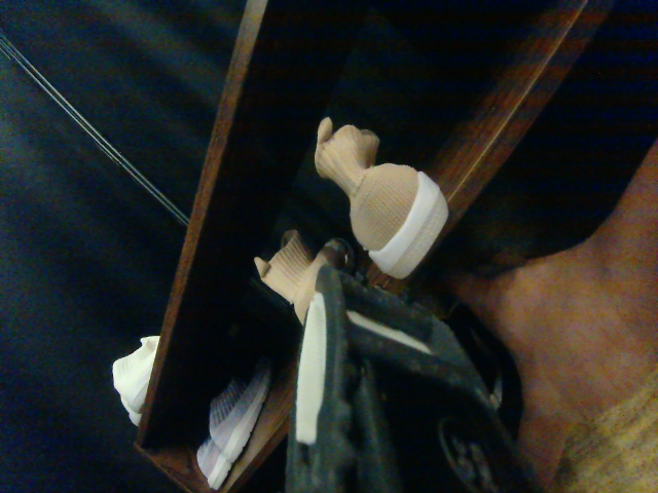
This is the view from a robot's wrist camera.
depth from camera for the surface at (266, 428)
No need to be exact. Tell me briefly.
About 12 inches.

